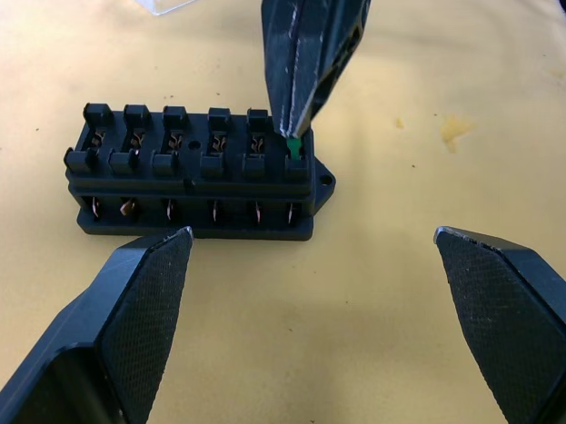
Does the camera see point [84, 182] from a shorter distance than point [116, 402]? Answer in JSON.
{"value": false}
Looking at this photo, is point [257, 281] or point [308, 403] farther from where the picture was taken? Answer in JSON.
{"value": "point [257, 281]"}
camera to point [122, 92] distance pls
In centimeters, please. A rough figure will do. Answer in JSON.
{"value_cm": 19}
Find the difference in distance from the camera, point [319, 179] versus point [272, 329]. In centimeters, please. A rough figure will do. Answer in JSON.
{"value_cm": 2}
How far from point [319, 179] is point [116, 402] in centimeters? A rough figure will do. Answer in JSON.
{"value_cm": 11}
